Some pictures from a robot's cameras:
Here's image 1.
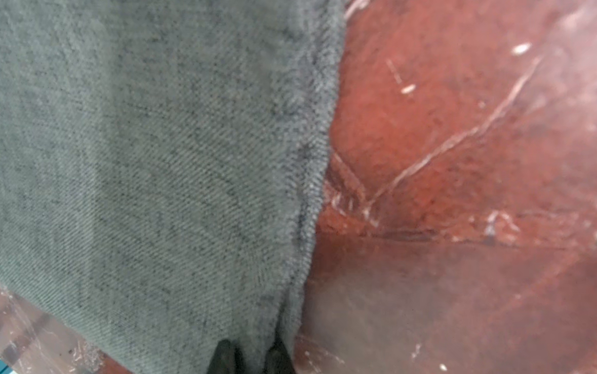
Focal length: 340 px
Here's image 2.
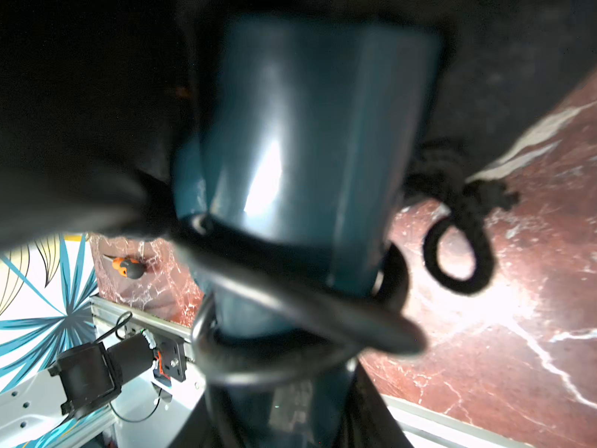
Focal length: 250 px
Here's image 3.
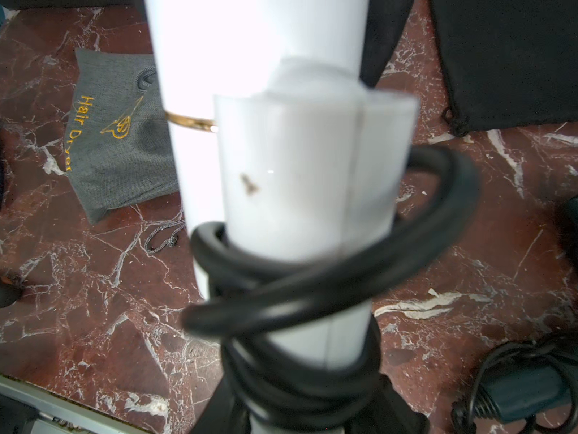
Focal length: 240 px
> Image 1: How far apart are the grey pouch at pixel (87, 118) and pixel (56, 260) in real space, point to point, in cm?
About 6.7 centimeters
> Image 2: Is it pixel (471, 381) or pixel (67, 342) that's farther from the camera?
Pixel (67, 342)
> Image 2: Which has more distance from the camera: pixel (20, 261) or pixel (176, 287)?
Pixel (20, 261)
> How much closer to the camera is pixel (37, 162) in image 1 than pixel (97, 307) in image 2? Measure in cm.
50.9 centimeters
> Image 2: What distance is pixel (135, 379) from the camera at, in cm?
About 53.4 centimeters
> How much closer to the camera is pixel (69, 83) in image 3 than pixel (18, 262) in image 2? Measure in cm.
12.9 centimeters
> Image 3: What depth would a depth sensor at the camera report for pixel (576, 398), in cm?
About 17.8 centimeters
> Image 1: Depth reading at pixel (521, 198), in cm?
About 7.5 centimeters
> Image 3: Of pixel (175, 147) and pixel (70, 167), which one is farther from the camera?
Pixel (70, 167)
